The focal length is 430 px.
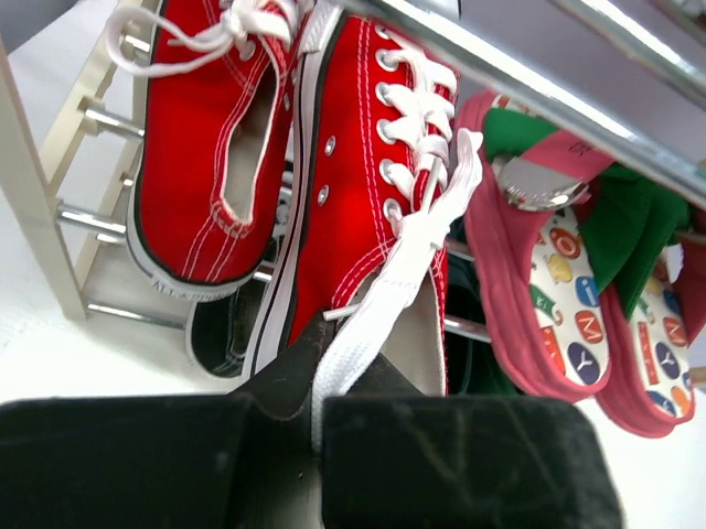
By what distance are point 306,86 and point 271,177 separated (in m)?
0.039

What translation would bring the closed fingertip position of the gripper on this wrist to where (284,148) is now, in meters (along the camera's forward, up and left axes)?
(0.042, 0.071, 0.026)

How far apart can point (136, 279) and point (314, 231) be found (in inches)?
11.67

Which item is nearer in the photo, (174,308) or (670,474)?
(174,308)

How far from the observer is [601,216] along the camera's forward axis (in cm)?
30.7

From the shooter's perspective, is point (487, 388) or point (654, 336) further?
point (487, 388)

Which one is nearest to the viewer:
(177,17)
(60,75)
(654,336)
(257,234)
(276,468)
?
(276,468)

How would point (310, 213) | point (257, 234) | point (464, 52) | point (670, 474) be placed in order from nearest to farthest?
point (464, 52) → point (310, 213) → point (257, 234) → point (670, 474)

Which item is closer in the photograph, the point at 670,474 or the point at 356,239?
the point at 356,239

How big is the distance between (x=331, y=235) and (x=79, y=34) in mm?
468

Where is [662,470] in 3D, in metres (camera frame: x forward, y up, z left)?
(0.605, -0.282, -0.434)

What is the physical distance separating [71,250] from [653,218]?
444mm

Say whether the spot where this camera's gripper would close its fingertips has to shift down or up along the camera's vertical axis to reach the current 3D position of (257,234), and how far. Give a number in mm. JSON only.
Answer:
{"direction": "up", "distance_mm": 31}

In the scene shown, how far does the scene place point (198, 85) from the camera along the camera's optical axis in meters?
0.198

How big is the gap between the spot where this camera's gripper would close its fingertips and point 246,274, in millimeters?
59

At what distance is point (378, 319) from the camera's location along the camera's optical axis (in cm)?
10.4

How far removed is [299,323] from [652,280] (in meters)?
0.315

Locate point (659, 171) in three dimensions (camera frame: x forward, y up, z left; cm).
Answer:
(12.8, 3.0, -9.1)

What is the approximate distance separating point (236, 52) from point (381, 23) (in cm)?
13.1

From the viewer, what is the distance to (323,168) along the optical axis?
14.9 centimetres

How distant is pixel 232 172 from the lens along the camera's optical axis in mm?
179

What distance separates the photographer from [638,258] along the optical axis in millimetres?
290

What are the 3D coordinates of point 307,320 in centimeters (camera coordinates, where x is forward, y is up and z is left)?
(13.3, -1.5, 1.5)

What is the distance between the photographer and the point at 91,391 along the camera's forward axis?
1.097 feet

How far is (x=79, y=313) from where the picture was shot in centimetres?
33.3

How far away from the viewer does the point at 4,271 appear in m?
0.336

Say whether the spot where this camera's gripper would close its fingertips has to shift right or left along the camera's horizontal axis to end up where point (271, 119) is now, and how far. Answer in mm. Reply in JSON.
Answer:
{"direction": "left", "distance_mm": 30}
